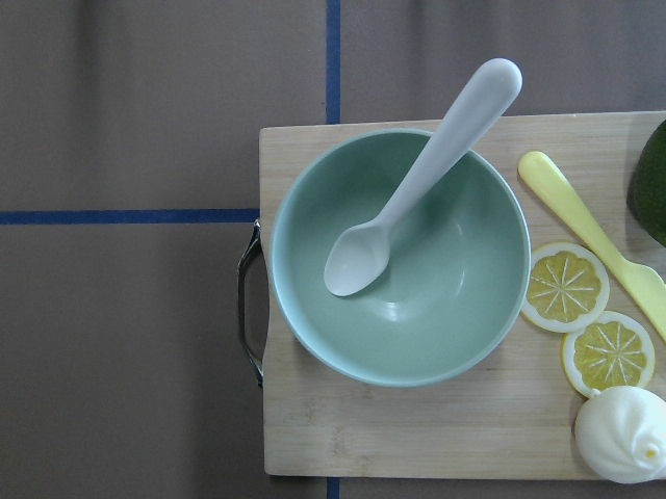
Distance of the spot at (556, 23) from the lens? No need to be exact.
33 cm
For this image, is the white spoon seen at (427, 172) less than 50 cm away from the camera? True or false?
true
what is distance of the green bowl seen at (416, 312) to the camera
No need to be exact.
30 cm
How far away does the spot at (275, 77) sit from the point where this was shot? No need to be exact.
35 cm
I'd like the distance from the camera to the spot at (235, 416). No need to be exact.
35 cm
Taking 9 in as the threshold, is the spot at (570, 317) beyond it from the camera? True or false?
true
